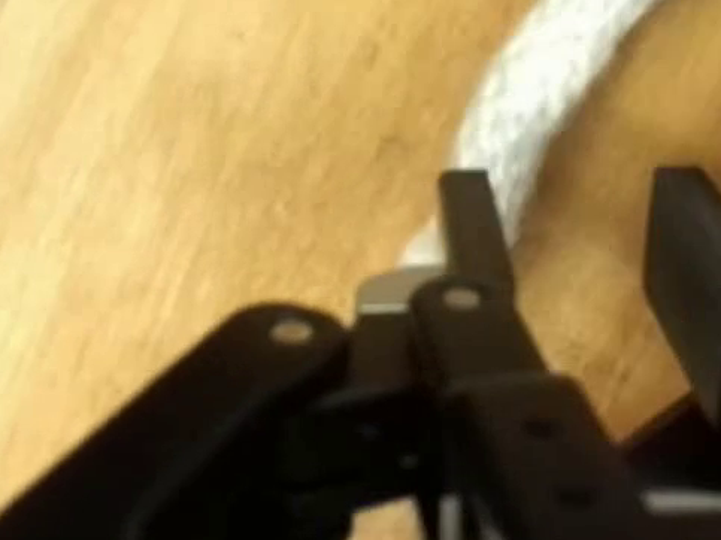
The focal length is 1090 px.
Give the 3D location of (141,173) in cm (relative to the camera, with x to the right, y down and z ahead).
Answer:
(-4.6, -2.0, 23.1)

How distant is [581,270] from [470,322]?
0.094m

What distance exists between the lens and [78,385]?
236 millimetres

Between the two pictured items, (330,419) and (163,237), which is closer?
(330,419)

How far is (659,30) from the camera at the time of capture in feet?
0.658

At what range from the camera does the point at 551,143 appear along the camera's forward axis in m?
0.207

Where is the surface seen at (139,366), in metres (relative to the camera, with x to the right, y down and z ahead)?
(-0.046, 0.020, 0.232)

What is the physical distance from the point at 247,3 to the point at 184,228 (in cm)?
4.8

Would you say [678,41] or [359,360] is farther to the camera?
[678,41]

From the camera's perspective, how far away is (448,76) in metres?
0.213

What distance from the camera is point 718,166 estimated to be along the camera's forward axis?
20.1cm

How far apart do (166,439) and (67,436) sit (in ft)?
0.477

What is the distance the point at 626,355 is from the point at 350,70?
7.8cm

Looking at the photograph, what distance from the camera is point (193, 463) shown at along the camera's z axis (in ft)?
0.322

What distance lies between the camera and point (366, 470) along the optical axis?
0.119 metres

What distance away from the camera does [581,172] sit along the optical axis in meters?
0.207

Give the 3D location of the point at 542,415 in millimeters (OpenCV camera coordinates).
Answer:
(16, 13, 94)

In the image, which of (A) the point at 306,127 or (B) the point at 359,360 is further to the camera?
(A) the point at 306,127

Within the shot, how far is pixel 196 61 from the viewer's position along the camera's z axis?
8.93 inches

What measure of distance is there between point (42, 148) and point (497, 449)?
17.1cm
